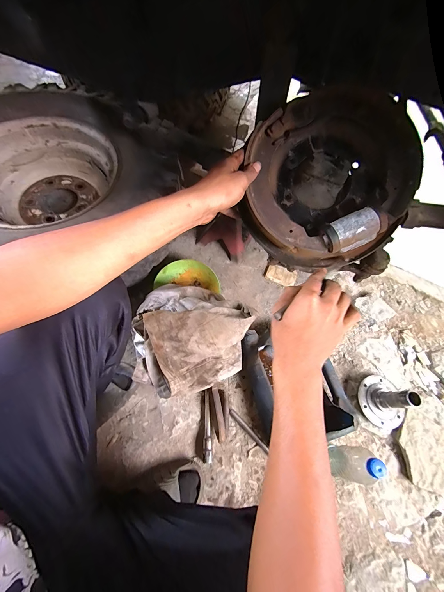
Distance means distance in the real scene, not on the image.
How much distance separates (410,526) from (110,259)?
931 millimetres

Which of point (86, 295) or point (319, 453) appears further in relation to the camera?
point (86, 295)

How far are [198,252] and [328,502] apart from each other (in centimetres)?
79.1

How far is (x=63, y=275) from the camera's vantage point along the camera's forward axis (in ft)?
0.875

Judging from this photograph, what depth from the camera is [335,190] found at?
41.5 centimetres

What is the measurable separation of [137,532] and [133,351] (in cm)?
46.1

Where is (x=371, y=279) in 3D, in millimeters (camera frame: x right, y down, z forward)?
(550, -62, 935)

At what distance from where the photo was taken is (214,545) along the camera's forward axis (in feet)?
0.975

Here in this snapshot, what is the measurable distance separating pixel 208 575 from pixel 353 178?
55.3 centimetres

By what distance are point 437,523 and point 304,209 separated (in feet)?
2.789

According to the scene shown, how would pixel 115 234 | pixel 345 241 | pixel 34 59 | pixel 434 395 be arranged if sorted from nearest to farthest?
pixel 115 234, pixel 345 241, pixel 34 59, pixel 434 395

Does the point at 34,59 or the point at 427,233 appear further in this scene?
the point at 427,233

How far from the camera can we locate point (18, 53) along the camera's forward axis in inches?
21.83

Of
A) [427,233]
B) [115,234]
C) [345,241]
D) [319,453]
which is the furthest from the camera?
[427,233]

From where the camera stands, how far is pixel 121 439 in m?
0.620

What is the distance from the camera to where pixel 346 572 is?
56.5 centimetres

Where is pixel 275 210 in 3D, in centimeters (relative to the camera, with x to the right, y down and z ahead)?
(8.4, -13.5, 40.1)

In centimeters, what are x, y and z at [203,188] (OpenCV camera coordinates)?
(-2.5, -14.0, 33.0)

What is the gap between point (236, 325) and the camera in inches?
23.25

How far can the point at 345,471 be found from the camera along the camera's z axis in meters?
0.543

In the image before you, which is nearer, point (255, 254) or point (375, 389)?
point (375, 389)

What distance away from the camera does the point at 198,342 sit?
0.577 m

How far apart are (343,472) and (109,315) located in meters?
0.581
